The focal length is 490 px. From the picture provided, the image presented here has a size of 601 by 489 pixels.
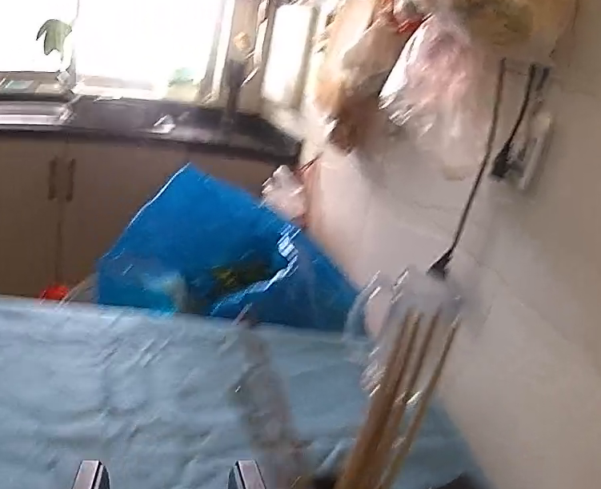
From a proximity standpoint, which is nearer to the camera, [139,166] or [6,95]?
[139,166]

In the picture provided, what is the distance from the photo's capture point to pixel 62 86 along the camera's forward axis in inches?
62.01

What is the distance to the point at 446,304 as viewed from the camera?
0.537 m

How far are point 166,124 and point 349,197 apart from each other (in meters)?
0.757

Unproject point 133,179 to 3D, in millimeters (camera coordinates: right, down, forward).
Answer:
(-492, -207, 1421)

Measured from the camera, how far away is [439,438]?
0.539 meters

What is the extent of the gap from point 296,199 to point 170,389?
0.901 metres

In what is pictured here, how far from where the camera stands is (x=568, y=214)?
0.595 meters

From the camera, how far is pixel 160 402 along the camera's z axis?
0.453 metres

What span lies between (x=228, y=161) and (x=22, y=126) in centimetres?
63.4

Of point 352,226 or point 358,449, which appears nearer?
point 358,449

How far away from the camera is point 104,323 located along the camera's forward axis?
551 millimetres

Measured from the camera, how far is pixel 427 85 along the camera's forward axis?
74.1 cm

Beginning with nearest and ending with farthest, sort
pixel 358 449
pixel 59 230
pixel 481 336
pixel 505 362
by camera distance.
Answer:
pixel 358 449 → pixel 505 362 → pixel 481 336 → pixel 59 230

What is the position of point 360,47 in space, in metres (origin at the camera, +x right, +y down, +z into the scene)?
(0.144, -0.413, 0.976)

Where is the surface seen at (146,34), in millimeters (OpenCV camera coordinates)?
(-572, -894, 1845)

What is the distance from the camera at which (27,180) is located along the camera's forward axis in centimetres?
130.9

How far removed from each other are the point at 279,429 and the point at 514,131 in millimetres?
541

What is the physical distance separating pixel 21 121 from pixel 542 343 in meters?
1.442

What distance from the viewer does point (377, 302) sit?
2.470 feet

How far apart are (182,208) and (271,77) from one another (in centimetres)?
108.7

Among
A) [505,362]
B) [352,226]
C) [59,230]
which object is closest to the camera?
[505,362]

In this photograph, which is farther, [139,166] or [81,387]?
[139,166]
